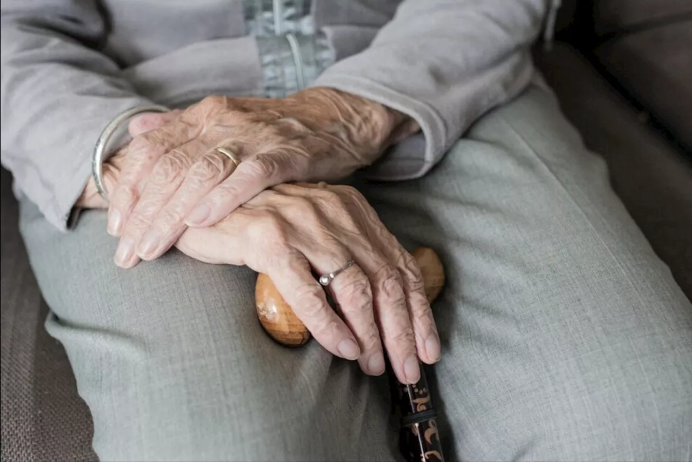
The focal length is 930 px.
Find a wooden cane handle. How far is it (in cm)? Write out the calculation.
Pixel: (298, 330)
Opposite edges: (260, 319), (443, 270)
Size in the image = sqrt((443 - 260)^2 + (319 - 270)^2) = 189 px
True size ≈ 11.5 cm
Distance = focal length * true size / size in the image = 930 * 11.5 / 189 = 56.6 cm
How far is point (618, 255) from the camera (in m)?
0.598
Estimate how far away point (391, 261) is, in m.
0.600
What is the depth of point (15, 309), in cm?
72.3
